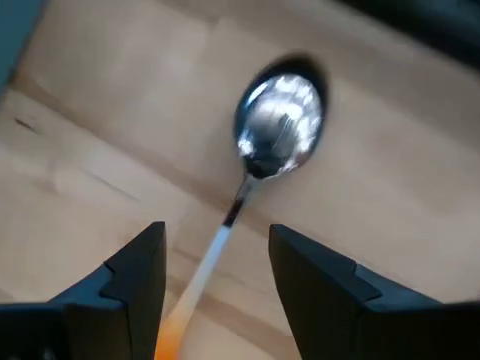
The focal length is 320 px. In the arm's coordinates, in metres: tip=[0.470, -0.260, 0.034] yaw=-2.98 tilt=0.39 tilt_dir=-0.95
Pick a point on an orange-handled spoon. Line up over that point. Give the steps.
Orange-handled spoon: pixel (274, 126)
Going straight down, the gripper lands at: (232, 222)
Gap right in the image ≈ 0.016 m
Gap up in the image ≈ 0.039 m
Image right, in the arm's axes = (cos(yaw), sin(yaw)) = (cos(-2.98), sin(-2.98)) = (-0.987, -0.161)
Image up, in the arm's axes = (-sin(yaw), cos(yaw)) = (0.161, -0.987)
Move = gap right × image right + gap up × image up = 0.016 × (-0.987, -0.161) + 0.039 × (0.161, -0.987) = (-0.010, -0.041) m
Goal = tip + move = (0.470, -0.260) + (-0.010, -0.041) = (0.460, -0.301) m
Length of the move = √((-0.010)² + (-0.041)²) = 0.042 m
Already lined up (within 0.02 m)? 0.042 ≥ 0.02, so no
